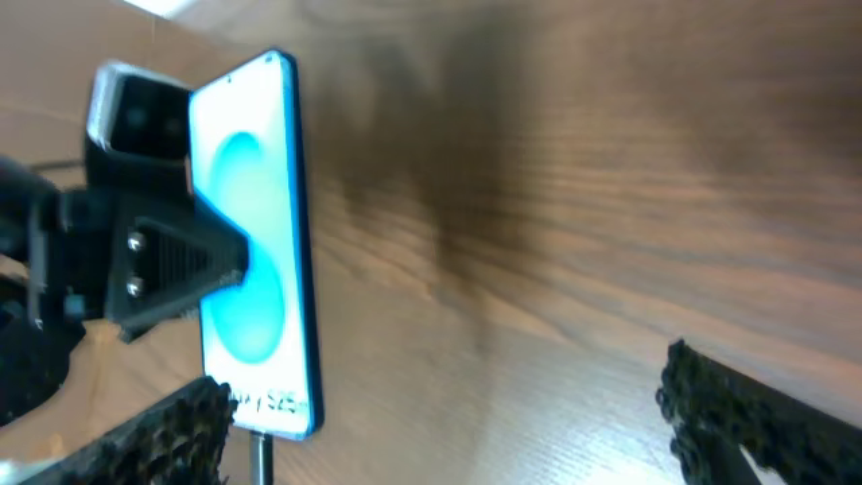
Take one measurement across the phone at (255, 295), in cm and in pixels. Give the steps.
True size ≈ 15.4 cm
Opposite edges: (239, 67), (266, 431)
Apparent size = √((266 − 239)² + (431 − 67)²) = 365 px
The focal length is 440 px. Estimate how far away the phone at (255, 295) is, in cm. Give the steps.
Depth = focal length × true size ÷ apparent size = 440 × 15.4 ÷ 365 = 18.6 cm
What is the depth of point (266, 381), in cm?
17.9
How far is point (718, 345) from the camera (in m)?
0.174
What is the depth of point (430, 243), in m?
0.284
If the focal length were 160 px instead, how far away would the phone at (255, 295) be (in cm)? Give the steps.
Depth = focal length × true size ÷ apparent size = 160 × 15.4 ÷ 365 = 6.8 cm
